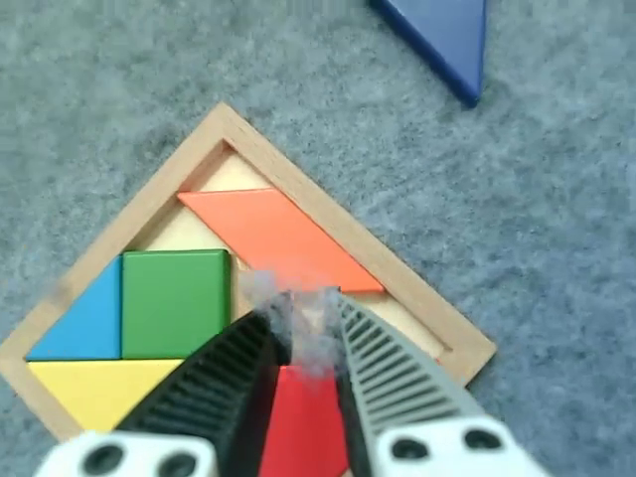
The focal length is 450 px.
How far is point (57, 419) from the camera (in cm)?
14.8
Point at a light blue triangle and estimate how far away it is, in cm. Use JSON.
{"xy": [86, 333], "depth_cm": 15.0}
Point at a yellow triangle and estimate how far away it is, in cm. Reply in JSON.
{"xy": [97, 392], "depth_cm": 14.7}
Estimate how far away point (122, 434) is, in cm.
7.7
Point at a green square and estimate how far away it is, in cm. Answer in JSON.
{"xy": [175, 295], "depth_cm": 14.7}
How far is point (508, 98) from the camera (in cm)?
15.1
